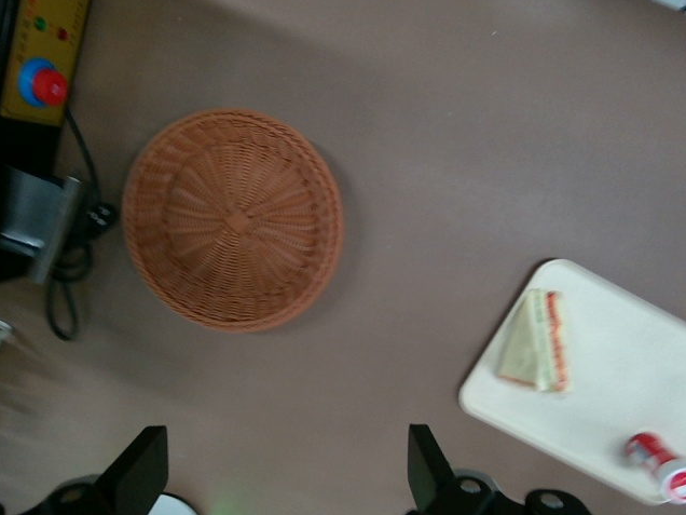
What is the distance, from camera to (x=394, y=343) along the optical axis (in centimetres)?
61.8

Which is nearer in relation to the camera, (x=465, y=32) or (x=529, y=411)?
(x=465, y=32)

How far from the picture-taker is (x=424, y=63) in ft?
1.792

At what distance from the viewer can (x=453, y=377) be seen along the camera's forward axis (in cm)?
62.1

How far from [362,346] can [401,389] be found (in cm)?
9.0

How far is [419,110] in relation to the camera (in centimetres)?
55.7

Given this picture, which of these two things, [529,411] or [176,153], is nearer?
[176,153]

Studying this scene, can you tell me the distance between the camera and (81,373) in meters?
0.655

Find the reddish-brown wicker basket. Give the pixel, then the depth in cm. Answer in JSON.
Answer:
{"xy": [233, 220], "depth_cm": 58.5}

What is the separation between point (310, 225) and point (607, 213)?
40.8cm

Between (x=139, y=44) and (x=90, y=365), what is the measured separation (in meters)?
0.479

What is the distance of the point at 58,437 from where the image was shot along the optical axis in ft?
2.224

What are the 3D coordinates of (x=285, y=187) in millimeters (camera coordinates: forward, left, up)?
(572, 78, 95)

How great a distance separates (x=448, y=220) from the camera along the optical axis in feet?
1.906

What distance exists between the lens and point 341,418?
2.113 ft

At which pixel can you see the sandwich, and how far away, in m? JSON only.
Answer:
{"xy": [535, 343], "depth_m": 0.600}

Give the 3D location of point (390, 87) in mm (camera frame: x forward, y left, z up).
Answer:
(554, -64, 224)

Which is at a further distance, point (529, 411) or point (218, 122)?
point (529, 411)

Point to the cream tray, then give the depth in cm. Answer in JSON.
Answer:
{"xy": [613, 364], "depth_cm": 60.3}

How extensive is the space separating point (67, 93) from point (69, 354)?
1.266 ft
